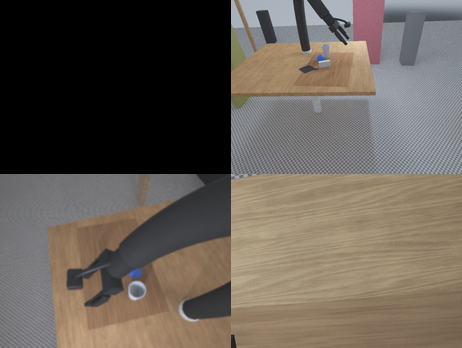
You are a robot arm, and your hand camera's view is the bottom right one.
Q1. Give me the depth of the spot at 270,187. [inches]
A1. I'd say 11.2 inches.

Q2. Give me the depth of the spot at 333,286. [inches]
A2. I'd say 10.2 inches.

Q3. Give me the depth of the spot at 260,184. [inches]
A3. I'd say 11.3 inches.

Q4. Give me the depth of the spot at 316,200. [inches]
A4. I'd say 11.0 inches.

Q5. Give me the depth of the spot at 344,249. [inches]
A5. I'd say 10.5 inches.

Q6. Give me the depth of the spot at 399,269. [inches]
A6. I'd say 10.2 inches.

